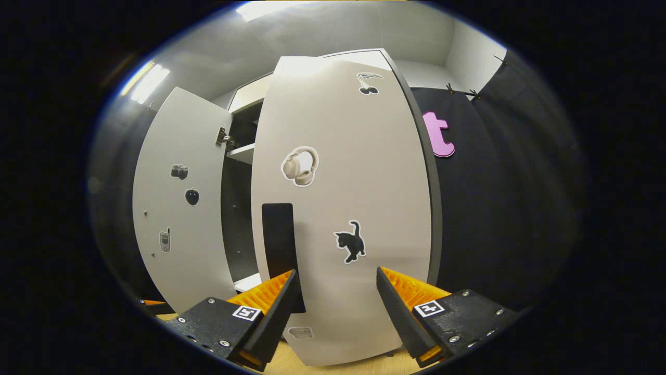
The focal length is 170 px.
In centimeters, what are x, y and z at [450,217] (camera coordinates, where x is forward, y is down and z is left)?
(50.5, 11.3, -44.0)

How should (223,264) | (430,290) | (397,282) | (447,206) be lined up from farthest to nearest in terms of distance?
(447,206) > (223,264) > (397,282) > (430,290)

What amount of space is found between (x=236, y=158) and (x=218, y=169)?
0.238 ft

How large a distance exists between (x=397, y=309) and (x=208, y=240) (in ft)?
1.323

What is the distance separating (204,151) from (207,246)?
257 millimetres

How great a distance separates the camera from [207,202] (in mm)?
308

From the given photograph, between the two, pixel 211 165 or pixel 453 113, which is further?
pixel 453 113

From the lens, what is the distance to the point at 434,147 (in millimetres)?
557

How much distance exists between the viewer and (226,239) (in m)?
0.353

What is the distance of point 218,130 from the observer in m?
0.329

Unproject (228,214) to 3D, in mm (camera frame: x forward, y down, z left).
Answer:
(375, 71, 283)

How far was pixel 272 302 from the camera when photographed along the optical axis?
8.6 centimetres

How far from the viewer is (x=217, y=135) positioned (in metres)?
0.328

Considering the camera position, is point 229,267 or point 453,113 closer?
point 229,267

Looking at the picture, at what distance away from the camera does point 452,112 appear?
21.21 inches

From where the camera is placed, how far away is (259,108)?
0.377m

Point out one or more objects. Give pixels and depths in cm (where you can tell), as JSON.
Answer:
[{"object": "apple", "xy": [192, 196], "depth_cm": 26.3}, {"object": "cat", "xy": [351, 241]}, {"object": "phone", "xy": [164, 240]}]

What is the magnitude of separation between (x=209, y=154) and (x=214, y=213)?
6.43 inches
